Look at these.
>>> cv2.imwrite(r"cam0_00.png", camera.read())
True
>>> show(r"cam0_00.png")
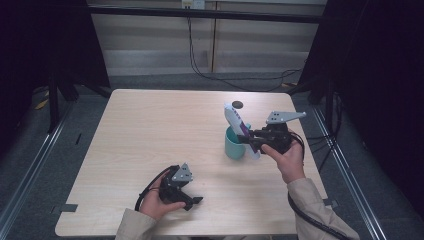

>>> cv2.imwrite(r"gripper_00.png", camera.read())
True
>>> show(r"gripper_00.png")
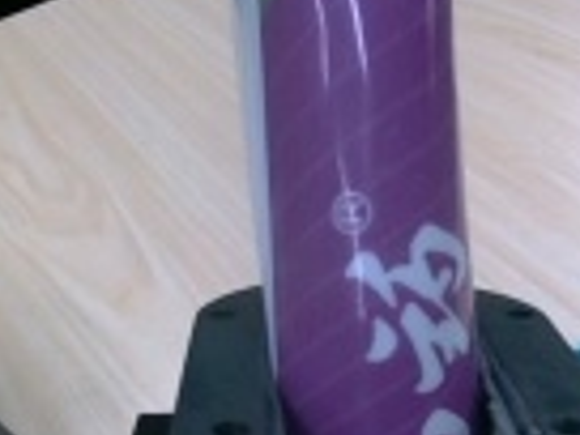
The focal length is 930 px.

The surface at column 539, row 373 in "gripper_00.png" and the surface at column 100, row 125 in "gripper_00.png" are 42cm apart.
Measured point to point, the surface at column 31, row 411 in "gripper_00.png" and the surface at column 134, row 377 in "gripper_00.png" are 4cm apart.
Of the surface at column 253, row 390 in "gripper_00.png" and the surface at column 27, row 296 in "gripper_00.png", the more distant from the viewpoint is the surface at column 27, row 296 in "gripper_00.png".
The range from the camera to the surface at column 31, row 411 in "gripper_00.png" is 33cm.
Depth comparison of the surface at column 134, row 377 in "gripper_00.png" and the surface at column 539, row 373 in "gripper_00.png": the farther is the surface at column 134, row 377 in "gripper_00.png".
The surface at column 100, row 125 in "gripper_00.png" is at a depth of 48cm.
